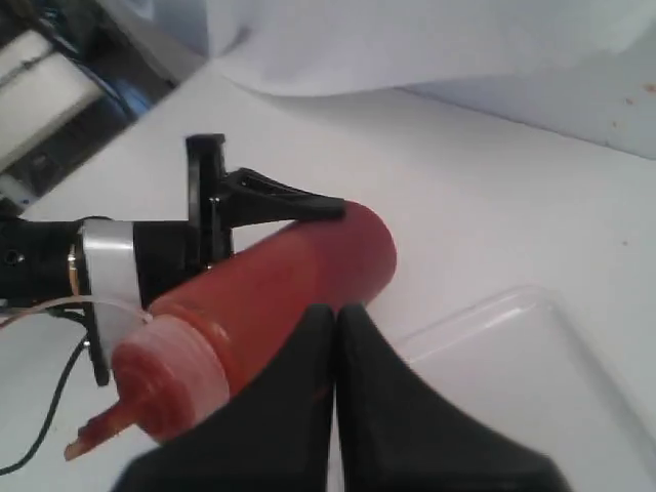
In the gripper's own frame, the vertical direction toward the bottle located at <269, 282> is down.
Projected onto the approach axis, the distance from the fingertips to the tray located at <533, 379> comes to 190 mm.
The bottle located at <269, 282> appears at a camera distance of 235 mm.
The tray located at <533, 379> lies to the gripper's right.
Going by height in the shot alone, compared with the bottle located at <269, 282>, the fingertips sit lower.
